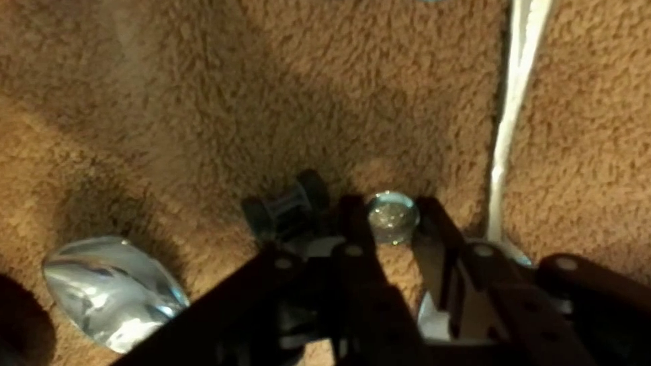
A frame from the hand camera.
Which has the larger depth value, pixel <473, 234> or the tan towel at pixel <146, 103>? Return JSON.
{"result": "pixel <473, 234>"}
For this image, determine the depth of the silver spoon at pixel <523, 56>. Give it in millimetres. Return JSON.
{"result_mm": 152}
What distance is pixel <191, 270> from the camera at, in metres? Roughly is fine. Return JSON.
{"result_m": 0.17}
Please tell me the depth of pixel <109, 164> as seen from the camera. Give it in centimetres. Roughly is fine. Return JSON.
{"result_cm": 15}
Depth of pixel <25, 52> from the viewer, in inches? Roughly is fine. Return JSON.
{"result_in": 5}
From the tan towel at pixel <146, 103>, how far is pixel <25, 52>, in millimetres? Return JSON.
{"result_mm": 35}
